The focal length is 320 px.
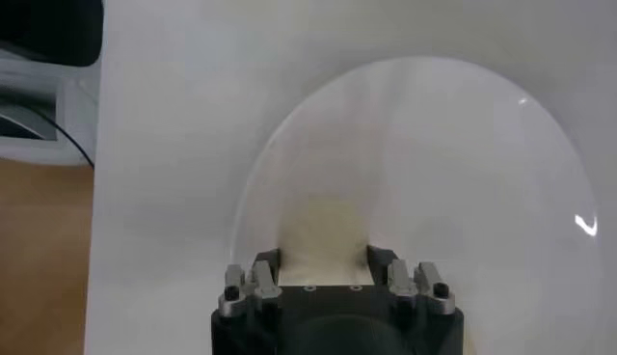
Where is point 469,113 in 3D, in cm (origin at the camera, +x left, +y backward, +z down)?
(-13.3, -26.3, -5.8)

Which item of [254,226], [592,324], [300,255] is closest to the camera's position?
[254,226]

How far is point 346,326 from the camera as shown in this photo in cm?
13.3

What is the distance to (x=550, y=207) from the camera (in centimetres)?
27.7

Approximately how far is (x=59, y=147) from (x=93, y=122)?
101mm

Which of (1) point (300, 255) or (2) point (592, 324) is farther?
(2) point (592, 324)

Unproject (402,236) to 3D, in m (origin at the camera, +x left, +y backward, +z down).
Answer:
(-0.077, -0.267, 0.045)

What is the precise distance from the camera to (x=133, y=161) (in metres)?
0.24

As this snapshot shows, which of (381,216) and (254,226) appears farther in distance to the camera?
(381,216)

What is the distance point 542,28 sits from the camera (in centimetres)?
29.1

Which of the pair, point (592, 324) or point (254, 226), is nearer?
point (254, 226)

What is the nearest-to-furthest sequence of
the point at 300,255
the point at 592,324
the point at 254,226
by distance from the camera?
1. the point at 254,226
2. the point at 300,255
3. the point at 592,324

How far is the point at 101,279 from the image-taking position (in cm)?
23.8

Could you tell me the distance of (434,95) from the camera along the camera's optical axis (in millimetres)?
255

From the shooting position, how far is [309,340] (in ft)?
0.42

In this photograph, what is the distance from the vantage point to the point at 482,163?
0.27 meters

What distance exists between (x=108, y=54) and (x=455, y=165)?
0.29m

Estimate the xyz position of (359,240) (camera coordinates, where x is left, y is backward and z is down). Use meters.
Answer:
(-0.041, -0.268, 0.048)

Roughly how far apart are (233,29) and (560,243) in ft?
1.10

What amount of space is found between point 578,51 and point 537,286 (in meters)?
0.22

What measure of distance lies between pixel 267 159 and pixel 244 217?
4.5 cm

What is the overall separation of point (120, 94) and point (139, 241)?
113 mm

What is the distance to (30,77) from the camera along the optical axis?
27.10 inches
